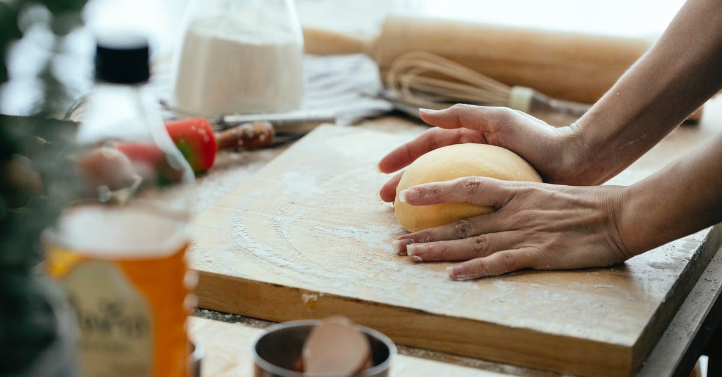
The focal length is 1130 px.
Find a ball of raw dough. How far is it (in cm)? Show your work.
Position in the image: (454, 169)
Edges: (393, 208), (517, 155)
Apparent size = √((517 − 393)² + (208 − 155)²) = 135 px
Real size ≈ 11.4 cm
Distance = focal length × real size / apparent size = 1130 × 11.4 / 135 = 95.4 cm
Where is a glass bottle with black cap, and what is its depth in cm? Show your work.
Position in the image: (126, 226)
Edges: (123, 35), (131, 373)
Apparent size = √((131 − 123)² + (373 − 35)²) = 338 px
Real size ≈ 17.2 cm
Distance = focal length × real size / apparent size = 1130 × 17.2 / 338 = 57.5 cm
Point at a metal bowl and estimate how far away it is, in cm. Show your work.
Position in the image: (291, 347)
Edges: (252, 348), (394, 351)
Apparent size = √((394 − 252)² + (351 − 348)²) = 142 px
Real size ≈ 7.9 cm
Distance = focal length × real size / apparent size = 1130 × 7.9 / 142 = 62.9 cm
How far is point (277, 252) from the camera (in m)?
0.91
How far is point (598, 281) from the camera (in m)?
0.86
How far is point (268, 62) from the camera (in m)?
1.23
